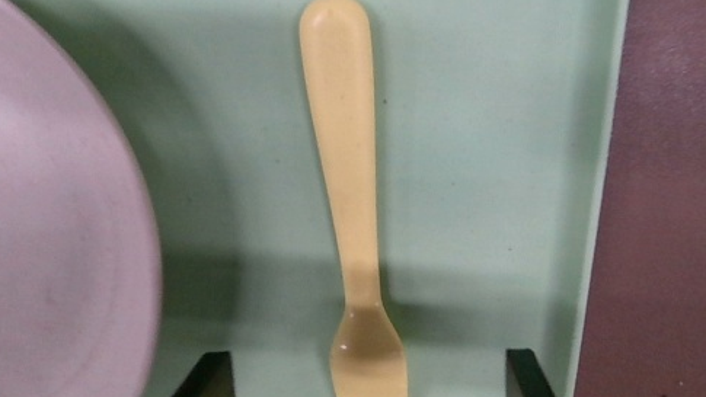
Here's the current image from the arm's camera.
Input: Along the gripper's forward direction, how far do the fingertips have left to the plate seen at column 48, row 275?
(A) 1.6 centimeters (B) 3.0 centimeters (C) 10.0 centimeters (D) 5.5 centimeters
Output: (B) 3.0 centimeters
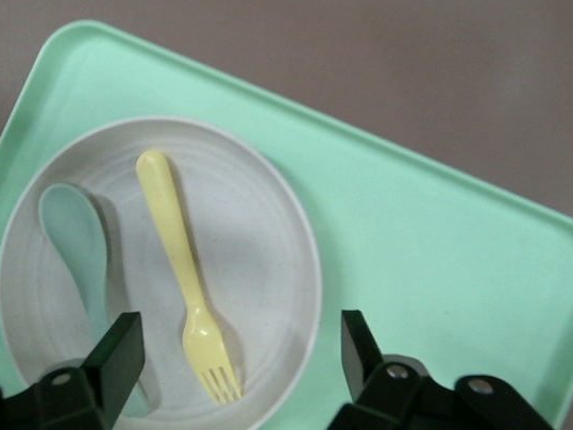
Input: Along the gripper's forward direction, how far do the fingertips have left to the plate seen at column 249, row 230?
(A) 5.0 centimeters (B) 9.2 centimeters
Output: (B) 9.2 centimeters
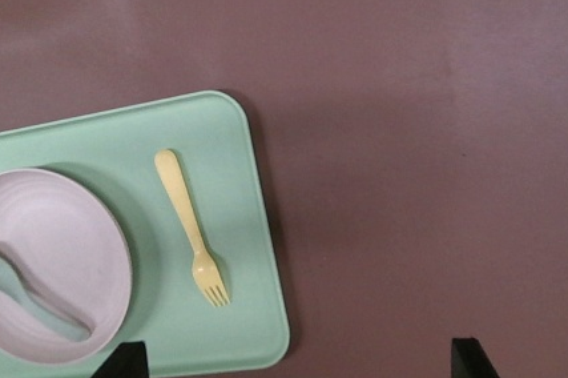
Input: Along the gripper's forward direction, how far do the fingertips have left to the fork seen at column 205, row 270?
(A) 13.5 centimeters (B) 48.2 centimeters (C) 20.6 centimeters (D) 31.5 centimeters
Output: (D) 31.5 centimeters
